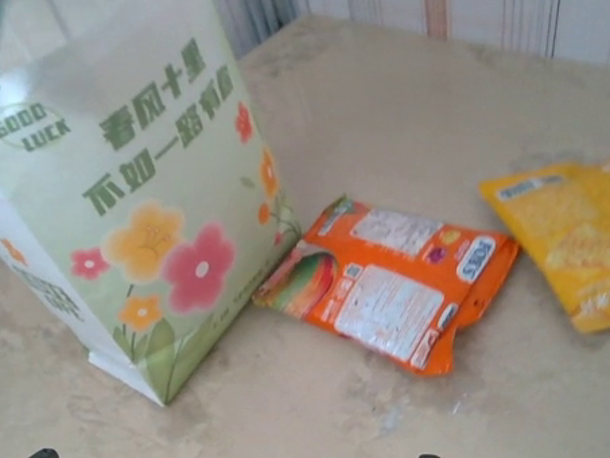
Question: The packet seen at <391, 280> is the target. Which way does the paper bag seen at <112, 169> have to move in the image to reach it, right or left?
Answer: right

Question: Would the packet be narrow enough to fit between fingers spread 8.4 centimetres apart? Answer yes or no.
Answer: no

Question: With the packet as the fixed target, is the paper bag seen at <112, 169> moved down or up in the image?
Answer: down

